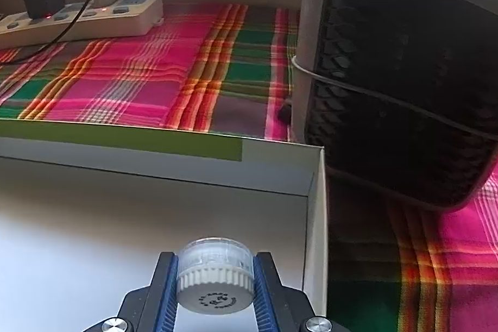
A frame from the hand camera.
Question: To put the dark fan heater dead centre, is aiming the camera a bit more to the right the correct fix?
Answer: yes

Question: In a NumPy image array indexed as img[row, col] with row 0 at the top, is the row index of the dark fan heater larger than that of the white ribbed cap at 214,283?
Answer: no

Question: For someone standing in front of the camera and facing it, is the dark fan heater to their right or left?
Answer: left

